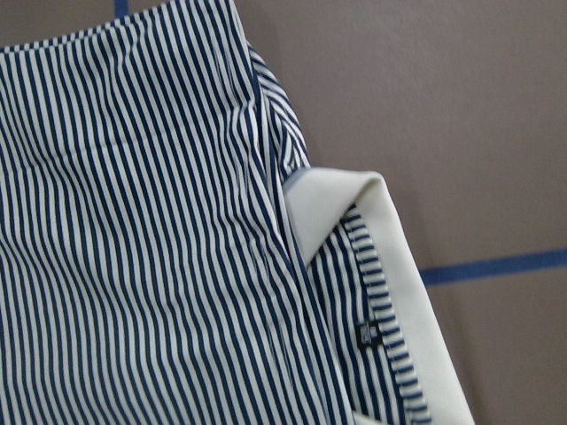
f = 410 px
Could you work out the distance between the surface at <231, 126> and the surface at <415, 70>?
roughly 11.6 cm
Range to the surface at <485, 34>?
roughly 24.7 cm
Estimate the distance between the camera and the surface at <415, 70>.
roughly 24.8 cm
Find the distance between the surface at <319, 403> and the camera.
roughly 21.3 cm
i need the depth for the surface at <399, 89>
roughly 24.7 cm
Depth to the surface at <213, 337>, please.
roughly 22.5 cm
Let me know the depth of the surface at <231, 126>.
roughly 23.7 cm
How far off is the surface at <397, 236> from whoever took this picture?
roughly 22.0 cm
